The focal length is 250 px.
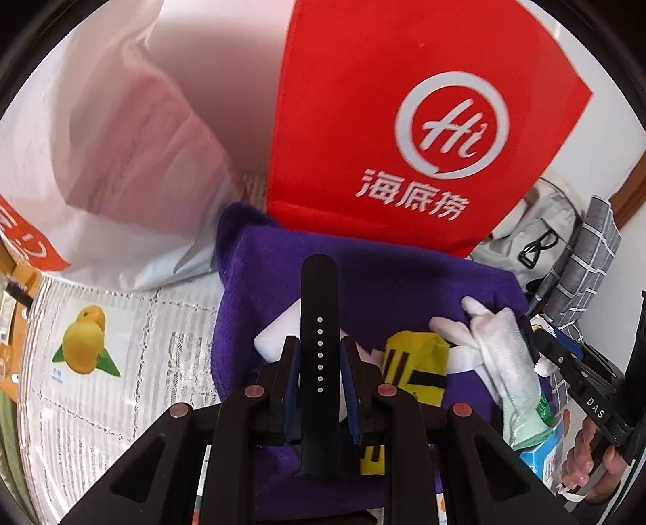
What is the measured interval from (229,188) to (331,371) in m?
0.15

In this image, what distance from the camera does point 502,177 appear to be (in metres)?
0.15

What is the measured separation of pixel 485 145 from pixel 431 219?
0.274 ft

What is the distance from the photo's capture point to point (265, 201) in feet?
0.66

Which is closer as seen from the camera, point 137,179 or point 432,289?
point 137,179

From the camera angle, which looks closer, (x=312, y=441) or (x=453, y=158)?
(x=312, y=441)

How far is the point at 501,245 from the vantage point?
248mm

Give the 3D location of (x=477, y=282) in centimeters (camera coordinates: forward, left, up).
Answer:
(25.2, -18.7, -0.3)

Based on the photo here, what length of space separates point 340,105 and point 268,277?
0.13 meters

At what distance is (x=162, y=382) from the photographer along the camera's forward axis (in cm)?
15.0

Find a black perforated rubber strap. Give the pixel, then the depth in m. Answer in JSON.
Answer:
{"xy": [319, 323], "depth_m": 0.126}

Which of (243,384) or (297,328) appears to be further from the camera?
(297,328)

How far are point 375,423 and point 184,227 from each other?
0.518 feet

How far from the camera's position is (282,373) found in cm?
8.7

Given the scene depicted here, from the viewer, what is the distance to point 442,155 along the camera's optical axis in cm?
14.1

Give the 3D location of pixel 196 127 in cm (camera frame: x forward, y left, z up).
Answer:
(12.0, 7.7, 9.6)

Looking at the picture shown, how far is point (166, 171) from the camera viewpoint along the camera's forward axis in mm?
110

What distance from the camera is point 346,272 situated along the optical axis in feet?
0.71

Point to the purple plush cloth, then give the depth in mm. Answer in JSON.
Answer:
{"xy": [403, 282], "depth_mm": 236}
